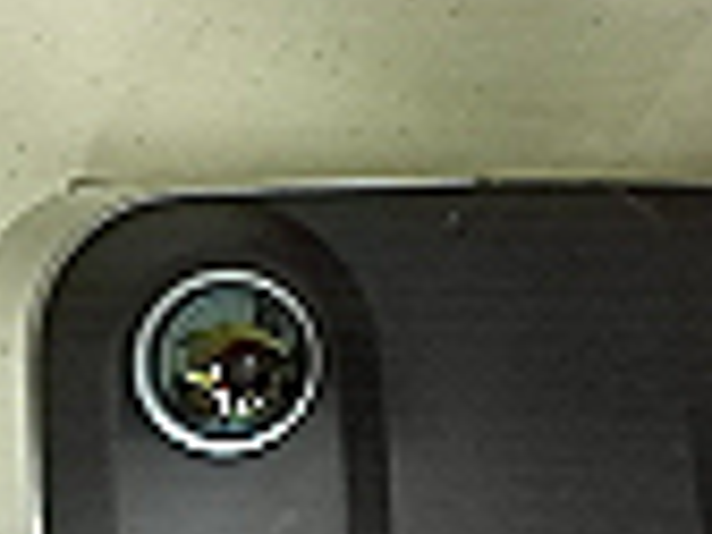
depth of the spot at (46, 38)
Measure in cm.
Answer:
49.1 centimetres.
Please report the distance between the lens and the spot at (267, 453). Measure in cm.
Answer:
Somewhere near 22.7 centimetres.
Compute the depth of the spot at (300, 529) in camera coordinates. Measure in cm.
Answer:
The depth is 22.7 centimetres.
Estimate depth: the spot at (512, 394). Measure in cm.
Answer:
Depth: 25.6 centimetres.
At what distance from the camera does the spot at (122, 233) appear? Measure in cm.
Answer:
Maybe 22.4 centimetres.
